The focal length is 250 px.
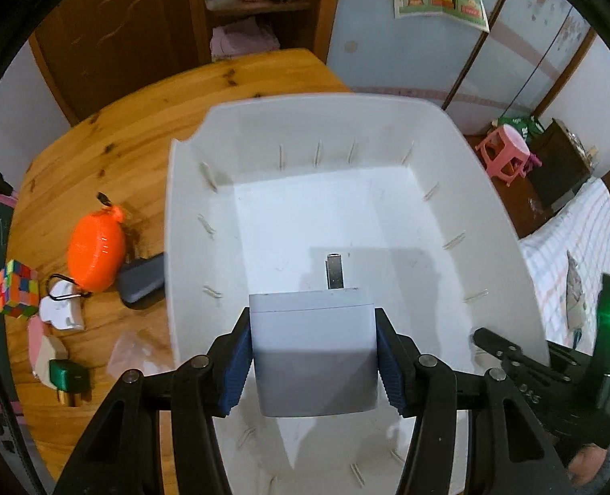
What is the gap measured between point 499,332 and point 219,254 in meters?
0.262

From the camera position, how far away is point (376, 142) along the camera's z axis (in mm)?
233

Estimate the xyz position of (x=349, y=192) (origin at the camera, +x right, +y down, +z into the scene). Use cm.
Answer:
(4.5, -5.5, 24.3)

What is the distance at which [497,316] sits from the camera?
0.163 meters

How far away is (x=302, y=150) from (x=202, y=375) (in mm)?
211

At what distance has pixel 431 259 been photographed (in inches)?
8.75

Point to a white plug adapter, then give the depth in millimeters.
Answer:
(313, 351), 95 millimeters

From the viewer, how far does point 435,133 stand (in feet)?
0.681

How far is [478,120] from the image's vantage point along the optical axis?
46.68 inches

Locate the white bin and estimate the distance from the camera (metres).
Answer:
(183,231), 0.145 metres

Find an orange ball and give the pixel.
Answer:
(94, 252)

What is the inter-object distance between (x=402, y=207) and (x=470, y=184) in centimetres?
7.8

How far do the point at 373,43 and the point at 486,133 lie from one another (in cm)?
137.7

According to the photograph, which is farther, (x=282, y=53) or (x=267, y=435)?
(x=282, y=53)

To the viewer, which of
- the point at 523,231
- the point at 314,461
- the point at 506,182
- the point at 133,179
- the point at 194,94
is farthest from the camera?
the point at 506,182

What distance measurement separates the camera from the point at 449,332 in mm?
196

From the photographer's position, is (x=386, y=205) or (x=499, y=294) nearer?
(x=499, y=294)

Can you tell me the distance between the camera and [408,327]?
0.646 feet

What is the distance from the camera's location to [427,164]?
0.233 meters

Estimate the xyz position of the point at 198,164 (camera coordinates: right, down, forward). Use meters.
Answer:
(-0.094, -0.074, 0.197)
